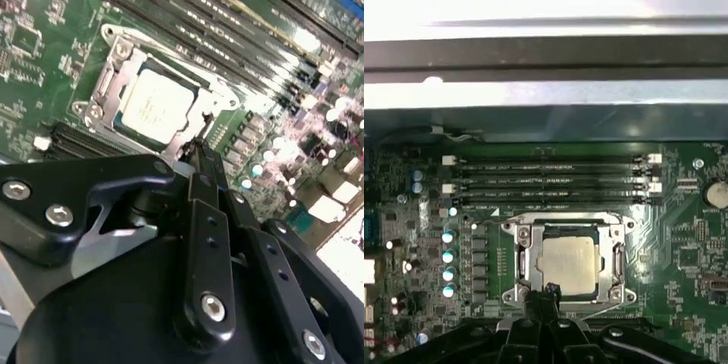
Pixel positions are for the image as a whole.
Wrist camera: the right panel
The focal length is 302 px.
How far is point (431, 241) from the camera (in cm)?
23.5
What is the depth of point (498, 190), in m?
0.23
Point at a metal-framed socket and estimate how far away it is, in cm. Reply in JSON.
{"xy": [523, 262], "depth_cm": 22.7}
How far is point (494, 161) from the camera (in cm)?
23.2
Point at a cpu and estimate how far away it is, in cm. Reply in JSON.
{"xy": [566, 263], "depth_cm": 22.4}
